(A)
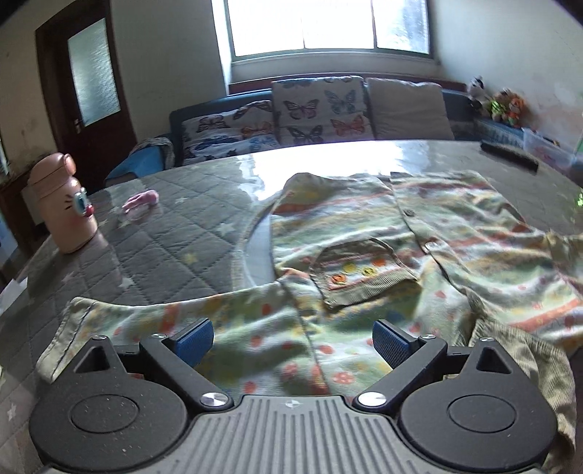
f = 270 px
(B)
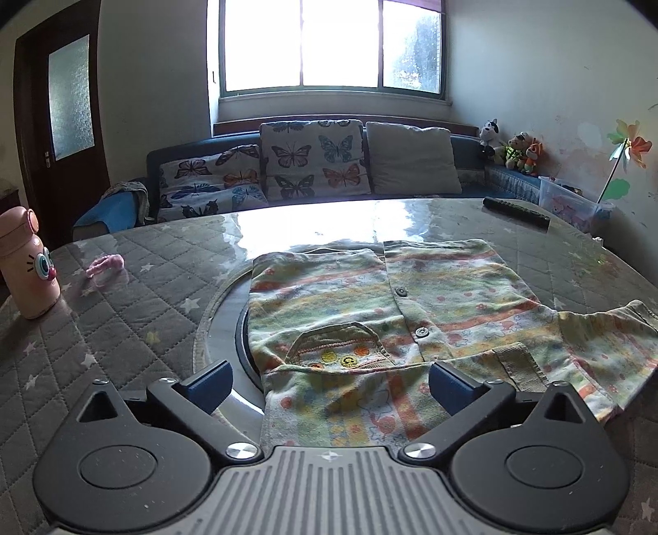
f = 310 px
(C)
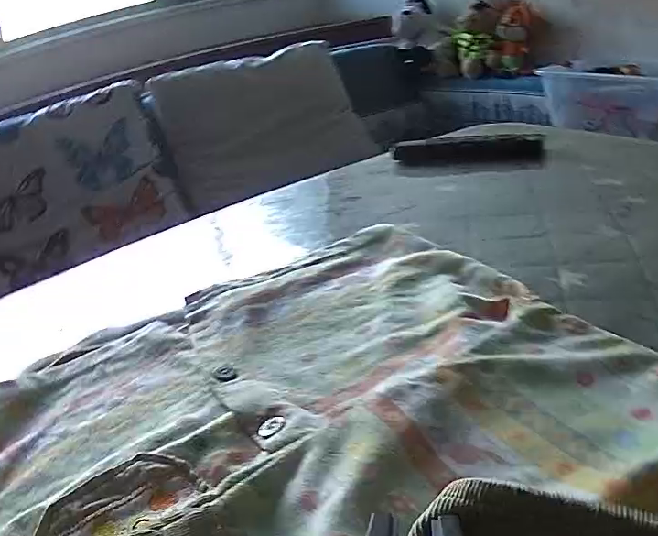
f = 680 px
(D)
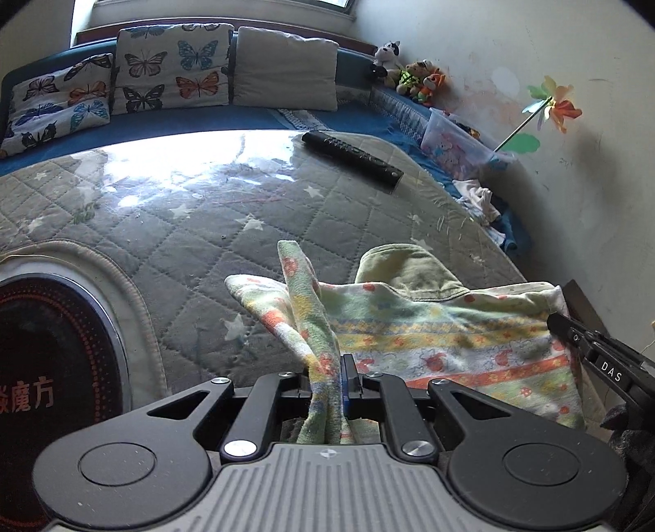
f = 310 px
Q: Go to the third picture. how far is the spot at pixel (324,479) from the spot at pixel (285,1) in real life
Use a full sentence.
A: As the crow flies, the spot at pixel (285,1) to the spot at pixel (324,479) is 116.6 inches.
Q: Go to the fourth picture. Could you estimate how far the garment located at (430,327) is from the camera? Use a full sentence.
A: Seen from the camera, the garment located at (430,327) lies at a depth of 9.3 inches.
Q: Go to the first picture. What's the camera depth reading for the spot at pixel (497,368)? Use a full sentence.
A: The range from the camera to the spot at pixel (497,368) is 2.7 inches.
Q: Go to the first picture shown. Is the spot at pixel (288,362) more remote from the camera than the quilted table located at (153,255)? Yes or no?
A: no
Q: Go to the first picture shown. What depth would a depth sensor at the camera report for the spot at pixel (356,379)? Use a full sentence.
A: The distance between the lens and the spot at pixel (356,379) is 5.8 inches.
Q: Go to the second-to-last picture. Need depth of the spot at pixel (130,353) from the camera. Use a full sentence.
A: In camera coordinates, the spot at pixel (130,353) has a depth of 16.1 inches.
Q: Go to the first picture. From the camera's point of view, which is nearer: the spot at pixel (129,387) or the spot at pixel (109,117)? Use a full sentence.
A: Depth-wise, of the spot at pixel (129,387) and the spot at pixel (109,117), the nearer is the spot at pixel (129,387).
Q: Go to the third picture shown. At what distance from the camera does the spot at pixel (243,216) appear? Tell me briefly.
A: The depth of the spot at pixel (243,216) is 25.3 inches.
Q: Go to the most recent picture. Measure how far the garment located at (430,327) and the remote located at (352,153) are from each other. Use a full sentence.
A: The distance from the garment located at (430,327) to the remote located at (352,153) is 11.7 inches.
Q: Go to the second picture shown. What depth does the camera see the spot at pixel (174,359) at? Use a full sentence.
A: Relative to the camera, the spot at pixel (174,359) sits at a depth of 9.6 inches.
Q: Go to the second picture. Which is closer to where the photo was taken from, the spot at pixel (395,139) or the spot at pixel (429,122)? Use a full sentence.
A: Checking the spot at pixel (395,139) against the spot at pixel (429,122), the one with less depth is the spot at pixel (395,139).
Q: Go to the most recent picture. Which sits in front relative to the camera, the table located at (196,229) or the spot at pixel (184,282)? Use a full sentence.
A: In the comparison between the table located at (196,229) and the spot at pixel (184,282), the closer to the camera is the spot at pixel (184,282).
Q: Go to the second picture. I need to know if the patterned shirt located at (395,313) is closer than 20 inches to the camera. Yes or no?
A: yes
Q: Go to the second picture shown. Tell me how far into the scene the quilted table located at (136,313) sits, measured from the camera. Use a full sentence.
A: Looking through the camera, the quilted table located at (136,313) is about 11.7 inches away.
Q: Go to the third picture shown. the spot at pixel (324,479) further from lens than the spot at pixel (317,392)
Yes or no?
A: no
